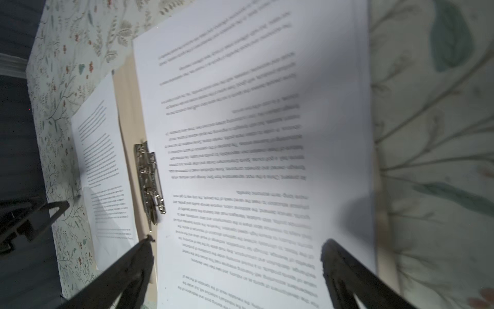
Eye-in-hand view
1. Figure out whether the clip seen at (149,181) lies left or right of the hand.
left
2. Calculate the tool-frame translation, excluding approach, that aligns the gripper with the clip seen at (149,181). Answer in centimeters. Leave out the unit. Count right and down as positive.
(-10.9, 4.3)
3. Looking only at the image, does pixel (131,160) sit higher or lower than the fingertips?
higher
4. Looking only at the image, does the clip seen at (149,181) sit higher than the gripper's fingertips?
yes
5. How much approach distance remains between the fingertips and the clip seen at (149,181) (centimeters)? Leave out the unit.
11.7
